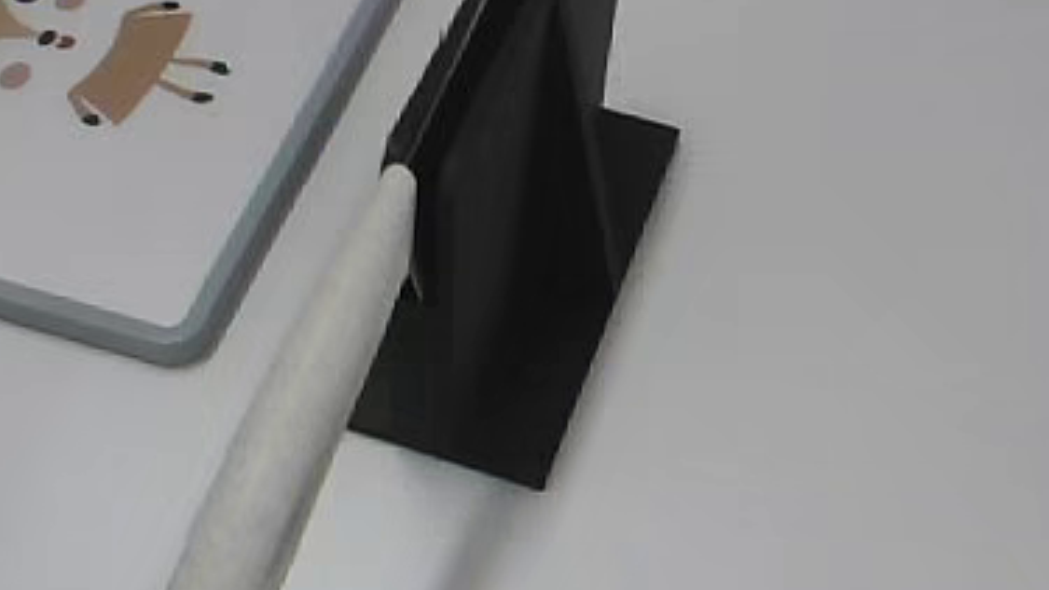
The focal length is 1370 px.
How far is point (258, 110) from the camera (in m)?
0.474
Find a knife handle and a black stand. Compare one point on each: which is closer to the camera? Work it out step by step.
Knife handle: pixel (255, 510), depth: about 25.8 cm
Black stand: pixel (541, 183), depth: about 39.8 cm
Depths: 25.8 < 39.8
Closer: knife handle
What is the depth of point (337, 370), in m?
0.275
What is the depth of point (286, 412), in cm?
26.6
